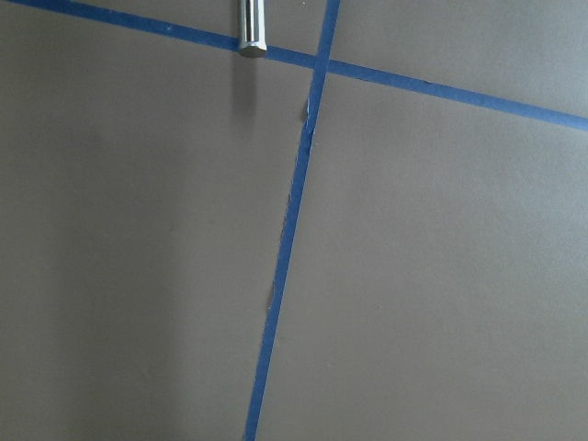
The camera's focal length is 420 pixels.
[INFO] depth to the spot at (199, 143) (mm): 333
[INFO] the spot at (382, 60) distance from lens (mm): 343
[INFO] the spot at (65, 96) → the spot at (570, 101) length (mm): 413
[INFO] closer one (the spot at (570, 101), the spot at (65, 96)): spot at (65, 96)
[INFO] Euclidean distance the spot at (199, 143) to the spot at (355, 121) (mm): 126
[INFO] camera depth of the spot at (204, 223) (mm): 340
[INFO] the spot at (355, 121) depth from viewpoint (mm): 346
